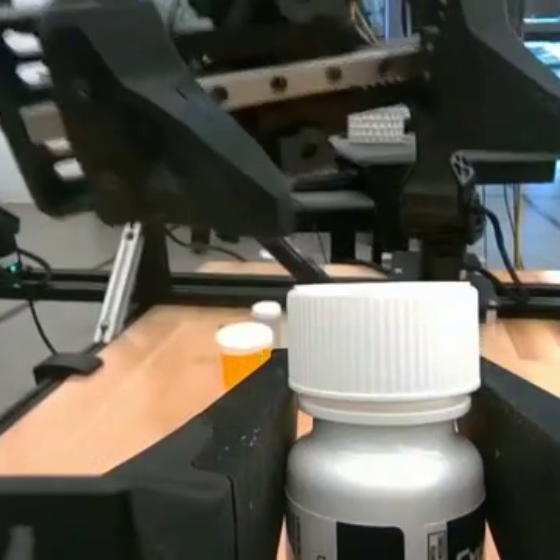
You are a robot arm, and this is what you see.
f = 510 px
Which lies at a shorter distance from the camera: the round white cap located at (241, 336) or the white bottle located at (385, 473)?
the white bottle

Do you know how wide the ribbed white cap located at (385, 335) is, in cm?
1.9 cm

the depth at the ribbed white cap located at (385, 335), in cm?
7.7 cm

